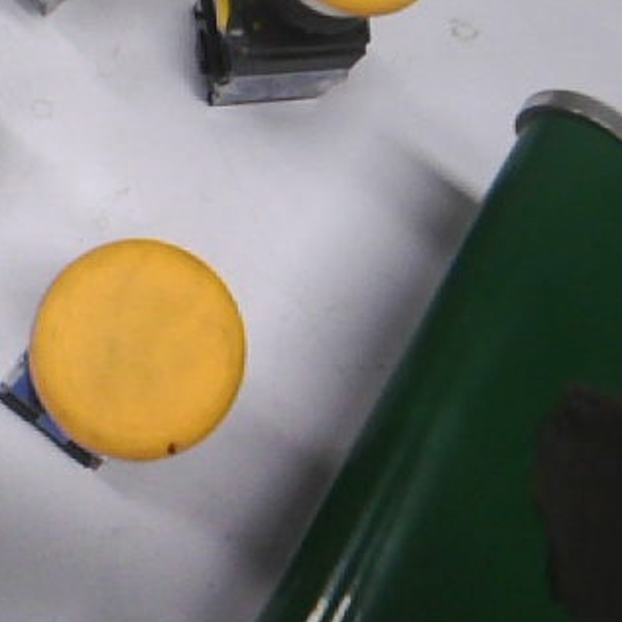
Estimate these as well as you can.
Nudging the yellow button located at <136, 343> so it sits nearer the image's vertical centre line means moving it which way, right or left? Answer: right
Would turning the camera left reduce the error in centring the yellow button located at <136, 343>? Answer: yes
